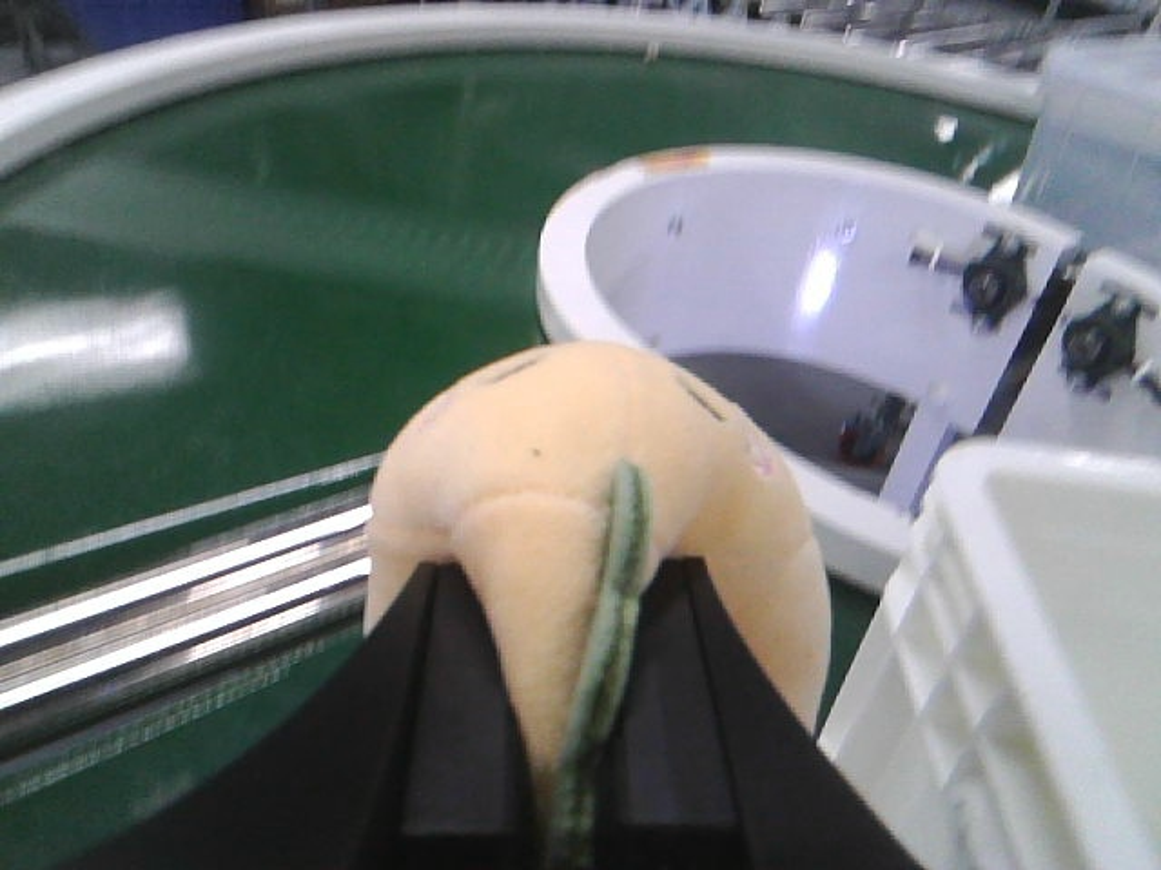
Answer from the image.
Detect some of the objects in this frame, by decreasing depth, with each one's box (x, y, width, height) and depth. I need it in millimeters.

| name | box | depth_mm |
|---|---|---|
| white round tub | [537, 147, 541, 442] | 1028 |
| white plastic bin | [1018, 36, 143, 230] | 937 |
| silver metal rail | [0, 497, 370, 261] | 436 |
| white plastic bin | [820, 442, 341, 428] | 213 |

